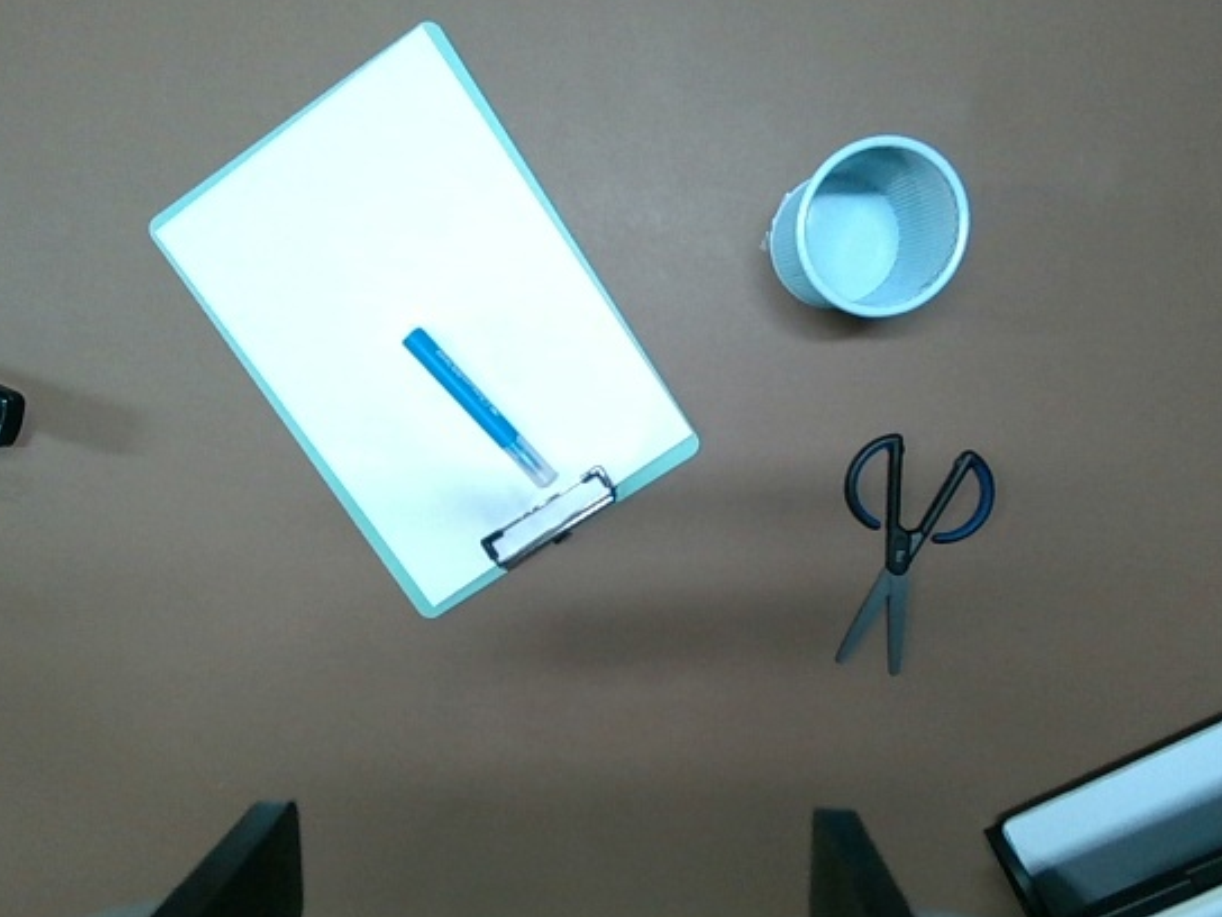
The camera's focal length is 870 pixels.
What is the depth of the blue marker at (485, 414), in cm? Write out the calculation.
True span ≈ 12.9 cm
Edges: (410, 333), (549, 483)
Apparent span = √((549 − 410)² + (483 − 333)²) = 205 px
Depth = focal length × true span ÷ apparent span = 870 × 12.9 ÷ 205 = 54.7 cm
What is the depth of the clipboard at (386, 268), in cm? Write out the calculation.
True span ≈ 30.9 cm
Edges: (289, 122), (565, 536)
Apparent span = √((565 − 289)² + (536 − 122)²) = 498 px
Depth = focal length × true span ÷ apparent span = 870 × 30.9 ÷ 498 = 54.0 cm
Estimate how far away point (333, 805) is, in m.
0.626
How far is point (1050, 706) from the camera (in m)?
0.602
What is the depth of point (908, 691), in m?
0.601
